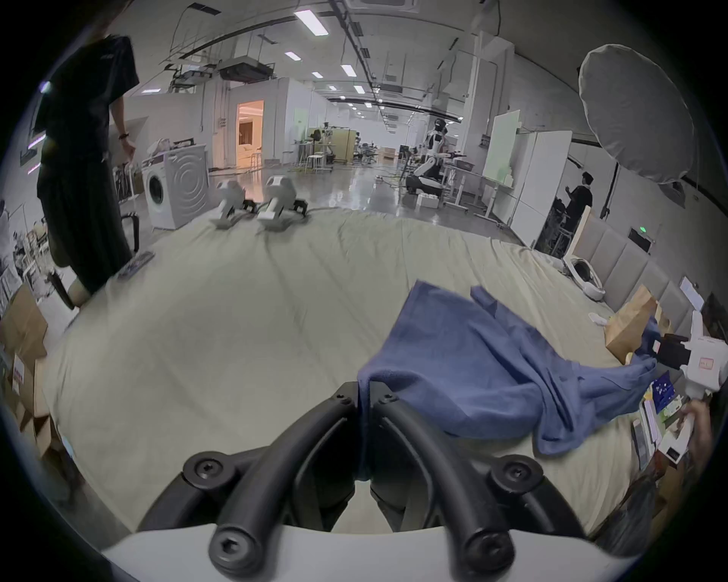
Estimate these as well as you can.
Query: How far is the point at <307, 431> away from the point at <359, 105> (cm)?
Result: 770.8 cm.
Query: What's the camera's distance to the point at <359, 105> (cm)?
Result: 504.8 cm.
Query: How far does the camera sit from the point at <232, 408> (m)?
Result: 0.221 m.
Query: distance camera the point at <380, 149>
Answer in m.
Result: 5.588 m.
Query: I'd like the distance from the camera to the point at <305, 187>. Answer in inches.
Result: 138.8 in.
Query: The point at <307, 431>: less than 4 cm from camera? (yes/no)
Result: No.
